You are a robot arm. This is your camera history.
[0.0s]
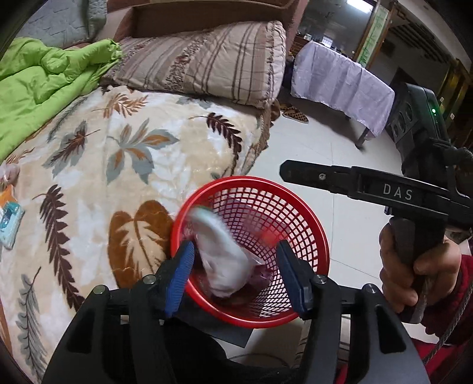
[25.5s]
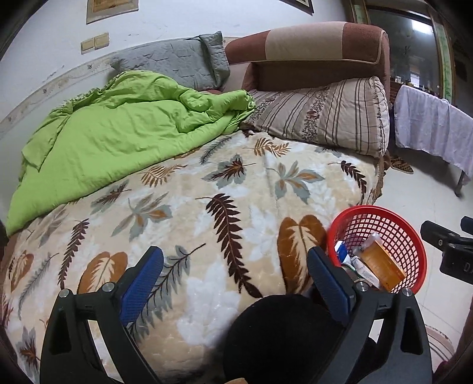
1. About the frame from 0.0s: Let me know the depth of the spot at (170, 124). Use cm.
32.8 cm
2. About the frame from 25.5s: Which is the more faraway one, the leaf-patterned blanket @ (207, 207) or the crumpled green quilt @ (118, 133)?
The crumpled green quilt
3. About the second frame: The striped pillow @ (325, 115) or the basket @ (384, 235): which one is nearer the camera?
The basket
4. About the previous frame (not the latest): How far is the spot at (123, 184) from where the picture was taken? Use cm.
22.4 cm
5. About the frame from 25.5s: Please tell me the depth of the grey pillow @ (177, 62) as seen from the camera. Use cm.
74.0 cm
